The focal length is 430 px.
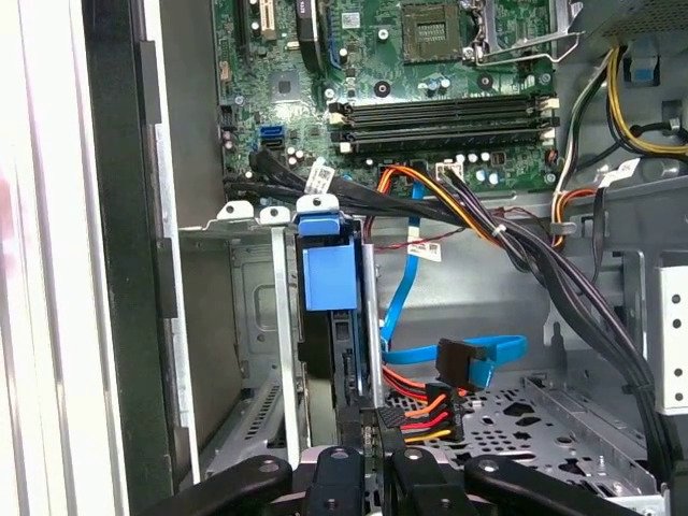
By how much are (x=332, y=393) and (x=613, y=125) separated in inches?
10.33

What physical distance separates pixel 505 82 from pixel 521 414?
23.5 centimetres

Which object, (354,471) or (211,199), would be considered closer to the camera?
(354,471)

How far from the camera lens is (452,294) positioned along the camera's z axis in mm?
335

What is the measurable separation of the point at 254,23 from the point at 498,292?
272 mm

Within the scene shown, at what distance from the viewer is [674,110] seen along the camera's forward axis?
0.318 metres

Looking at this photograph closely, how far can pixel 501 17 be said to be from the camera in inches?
12.08

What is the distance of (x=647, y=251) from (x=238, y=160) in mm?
264

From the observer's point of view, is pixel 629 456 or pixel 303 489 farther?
pixel 629 456

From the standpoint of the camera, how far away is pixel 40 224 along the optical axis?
341mm

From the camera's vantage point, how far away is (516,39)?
307mm

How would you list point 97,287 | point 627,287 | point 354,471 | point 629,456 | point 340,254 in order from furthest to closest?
point 97,287, point 627,287, point 629,456, point 340,254, point 354,471

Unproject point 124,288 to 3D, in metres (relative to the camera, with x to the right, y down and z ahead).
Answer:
(-0.083, 0.010, 0.162)

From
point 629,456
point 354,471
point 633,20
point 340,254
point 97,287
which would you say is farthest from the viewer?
point 97,287

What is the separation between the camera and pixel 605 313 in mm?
220

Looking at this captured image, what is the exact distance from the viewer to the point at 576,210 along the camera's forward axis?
0.281m

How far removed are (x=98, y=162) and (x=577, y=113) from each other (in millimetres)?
308

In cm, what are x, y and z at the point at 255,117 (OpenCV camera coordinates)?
(-6.3, -10.6, 31.2)

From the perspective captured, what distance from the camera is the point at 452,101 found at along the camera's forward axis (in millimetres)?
306

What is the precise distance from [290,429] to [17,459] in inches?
12.23

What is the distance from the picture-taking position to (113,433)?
0.349m

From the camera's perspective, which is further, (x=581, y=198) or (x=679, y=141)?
(x=679, y=141)

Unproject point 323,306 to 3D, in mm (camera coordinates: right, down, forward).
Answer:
(-8, 18, 177)
